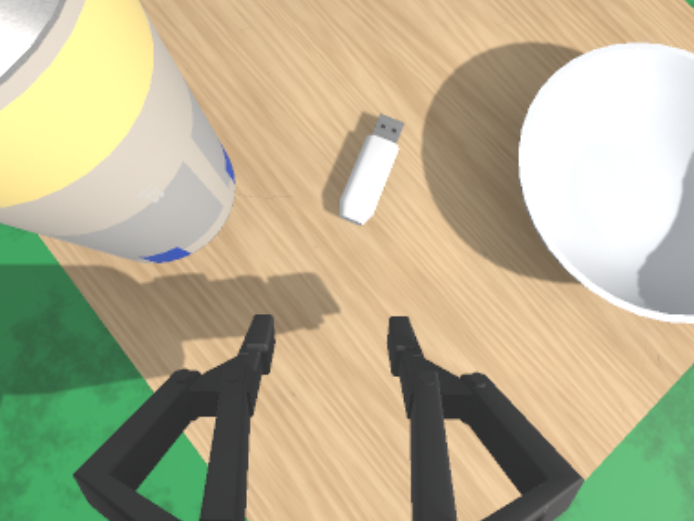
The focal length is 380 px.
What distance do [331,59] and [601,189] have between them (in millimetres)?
141

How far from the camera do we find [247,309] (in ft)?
0.54

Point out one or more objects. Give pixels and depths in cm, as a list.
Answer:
- USB stick [371,170]: 16.8 cm
- can [30,77]: 5.5 cm
- bowl [662,183]: 18.2 cm

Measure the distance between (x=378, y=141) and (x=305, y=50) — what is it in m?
0.06

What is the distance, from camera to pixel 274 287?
16.7 centimetres

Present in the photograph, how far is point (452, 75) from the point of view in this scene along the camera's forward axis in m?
0.19

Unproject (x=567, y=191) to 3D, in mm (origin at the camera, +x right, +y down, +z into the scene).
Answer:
(100, -32, 178)

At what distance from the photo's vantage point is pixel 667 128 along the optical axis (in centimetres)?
18.3

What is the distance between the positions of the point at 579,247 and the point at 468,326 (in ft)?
0.20

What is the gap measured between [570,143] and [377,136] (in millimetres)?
92

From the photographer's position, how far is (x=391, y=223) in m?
0.17

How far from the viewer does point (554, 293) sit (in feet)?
0.58

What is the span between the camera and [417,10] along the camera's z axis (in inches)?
7.51

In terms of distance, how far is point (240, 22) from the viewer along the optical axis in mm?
183

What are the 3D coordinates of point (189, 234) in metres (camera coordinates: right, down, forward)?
(-0.059, -0.010, 0.141)
